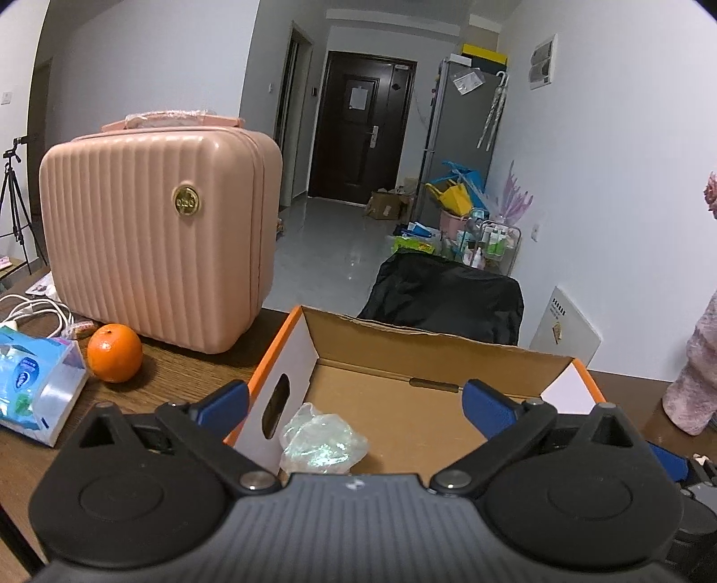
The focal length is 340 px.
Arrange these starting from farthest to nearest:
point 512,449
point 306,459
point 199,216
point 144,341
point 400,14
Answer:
point 400,14 > point 144,341 > point 199,216 > point 306,459 > point 512,449

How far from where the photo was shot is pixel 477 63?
2.157 metres

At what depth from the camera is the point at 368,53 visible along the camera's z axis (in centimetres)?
351.6

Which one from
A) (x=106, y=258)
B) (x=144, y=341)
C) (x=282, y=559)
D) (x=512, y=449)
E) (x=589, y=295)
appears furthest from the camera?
(x=589, y=295)

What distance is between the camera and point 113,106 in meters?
2.047

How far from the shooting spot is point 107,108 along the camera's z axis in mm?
2054

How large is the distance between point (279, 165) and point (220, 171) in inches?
4.69

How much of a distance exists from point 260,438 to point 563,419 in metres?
0.202

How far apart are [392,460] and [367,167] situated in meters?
4.473

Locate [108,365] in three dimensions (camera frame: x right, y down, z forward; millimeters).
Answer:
(-243, 63, 256)

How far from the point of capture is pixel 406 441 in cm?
29.4

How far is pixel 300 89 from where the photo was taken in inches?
126.86

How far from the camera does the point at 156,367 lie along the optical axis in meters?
0.312

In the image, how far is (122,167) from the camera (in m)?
0.239

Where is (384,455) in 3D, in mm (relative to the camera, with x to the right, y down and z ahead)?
(24, 139, 276)

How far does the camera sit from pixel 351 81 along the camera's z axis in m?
3.765

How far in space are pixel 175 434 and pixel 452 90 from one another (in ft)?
9.503

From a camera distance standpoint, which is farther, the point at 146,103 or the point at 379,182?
the point at 379,182

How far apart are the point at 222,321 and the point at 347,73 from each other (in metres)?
4.555

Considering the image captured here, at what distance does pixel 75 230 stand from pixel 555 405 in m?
0.587

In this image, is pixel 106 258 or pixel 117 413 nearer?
pixel 117 413

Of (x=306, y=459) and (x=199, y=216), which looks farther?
(x=199, y=216)

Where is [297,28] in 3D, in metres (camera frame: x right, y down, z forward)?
(-0.591, -2.708, 2.490)
